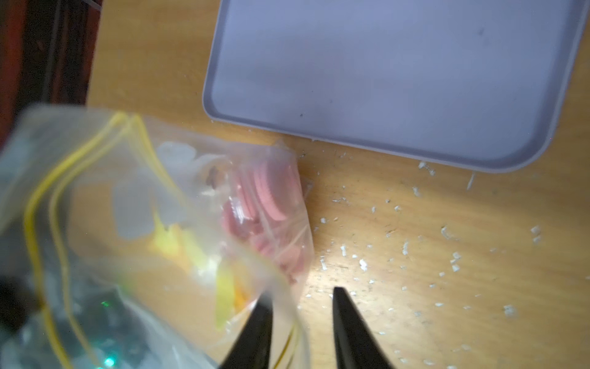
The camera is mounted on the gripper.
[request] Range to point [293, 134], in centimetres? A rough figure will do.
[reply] 25 cm
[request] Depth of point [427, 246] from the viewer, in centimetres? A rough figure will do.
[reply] 20 cm
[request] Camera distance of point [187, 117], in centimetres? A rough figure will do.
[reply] 33 cm
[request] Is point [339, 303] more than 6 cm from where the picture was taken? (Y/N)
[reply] Y
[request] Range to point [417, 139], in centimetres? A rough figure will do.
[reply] 20 cm
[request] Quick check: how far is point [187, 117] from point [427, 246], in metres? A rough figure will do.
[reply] 0.37 m
